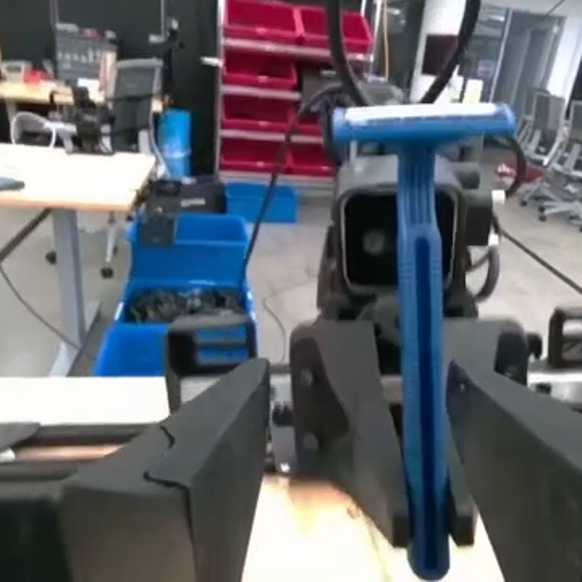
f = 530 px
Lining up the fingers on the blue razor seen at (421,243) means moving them 1.4 cm to the right and 2.6 cm up.
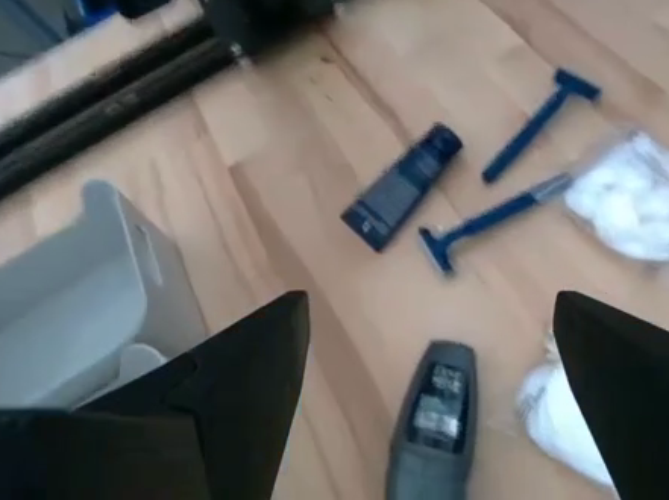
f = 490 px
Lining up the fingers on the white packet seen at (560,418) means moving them 8.1 cm to the right and 12.9 cm down.
